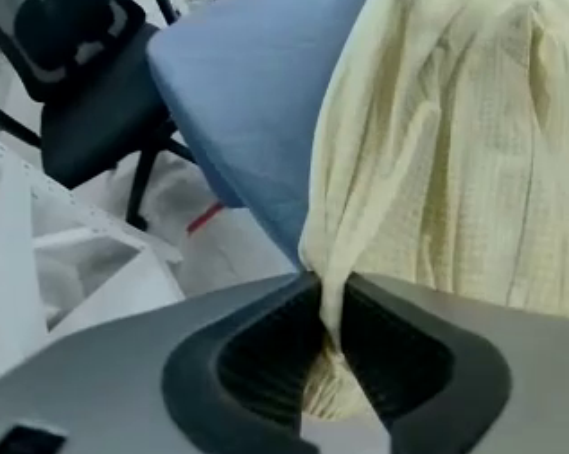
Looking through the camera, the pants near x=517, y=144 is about 5.4 inches away.
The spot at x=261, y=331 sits 3.4 inches from the camera.
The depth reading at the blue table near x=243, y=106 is 8.8 inches.
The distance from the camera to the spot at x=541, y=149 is 5.2 inches.
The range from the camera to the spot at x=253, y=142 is 8.3 inches.
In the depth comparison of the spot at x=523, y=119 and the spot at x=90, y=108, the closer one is the spot at x=523, y=119.
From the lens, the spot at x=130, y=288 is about 29.5 inches away.
